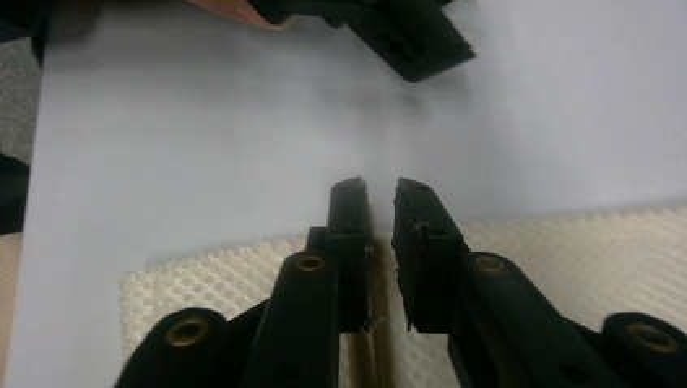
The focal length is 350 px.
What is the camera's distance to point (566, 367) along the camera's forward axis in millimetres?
45

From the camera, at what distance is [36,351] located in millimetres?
121

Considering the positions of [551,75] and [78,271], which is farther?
[551,75]

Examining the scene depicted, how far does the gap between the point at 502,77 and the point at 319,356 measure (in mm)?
150

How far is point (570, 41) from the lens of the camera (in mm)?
161

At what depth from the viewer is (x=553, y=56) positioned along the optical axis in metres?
0.158

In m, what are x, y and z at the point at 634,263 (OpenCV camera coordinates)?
(0.107, 0.026, 0.129)

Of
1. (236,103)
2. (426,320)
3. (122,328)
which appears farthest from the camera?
(236,103)

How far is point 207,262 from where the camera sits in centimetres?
12.6

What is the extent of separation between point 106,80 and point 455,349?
0.168 m

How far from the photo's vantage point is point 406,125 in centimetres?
14.7

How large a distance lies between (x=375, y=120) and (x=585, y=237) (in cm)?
9.2

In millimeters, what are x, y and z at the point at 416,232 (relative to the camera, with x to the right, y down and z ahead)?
(15, 8, 75)

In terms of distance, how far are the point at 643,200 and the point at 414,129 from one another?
0.096 metres

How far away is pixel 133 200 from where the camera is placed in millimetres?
136

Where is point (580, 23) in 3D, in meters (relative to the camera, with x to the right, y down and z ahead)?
(0.111, -0.080, 0.164)

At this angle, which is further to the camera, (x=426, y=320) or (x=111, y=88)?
(x=111, y=88)

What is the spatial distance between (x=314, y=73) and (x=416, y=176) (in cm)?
6.3

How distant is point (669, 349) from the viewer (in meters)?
0.050

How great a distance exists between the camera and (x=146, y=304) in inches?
4.84

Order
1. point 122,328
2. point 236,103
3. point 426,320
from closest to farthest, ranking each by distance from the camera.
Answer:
1. point 426,320
2. point 122,328
3. point 236,103

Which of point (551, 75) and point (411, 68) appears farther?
point (551, 75)

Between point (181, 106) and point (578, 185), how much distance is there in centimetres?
16.7
